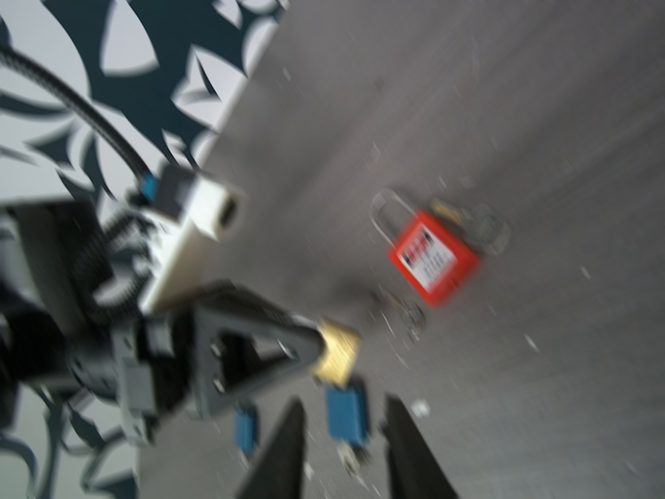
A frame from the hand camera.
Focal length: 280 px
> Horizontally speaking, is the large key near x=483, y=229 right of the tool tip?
yes
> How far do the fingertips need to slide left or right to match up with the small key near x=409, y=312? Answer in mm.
right by 47 mm
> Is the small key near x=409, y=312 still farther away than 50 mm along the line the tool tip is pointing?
yes
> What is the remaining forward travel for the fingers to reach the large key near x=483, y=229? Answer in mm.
99 mm
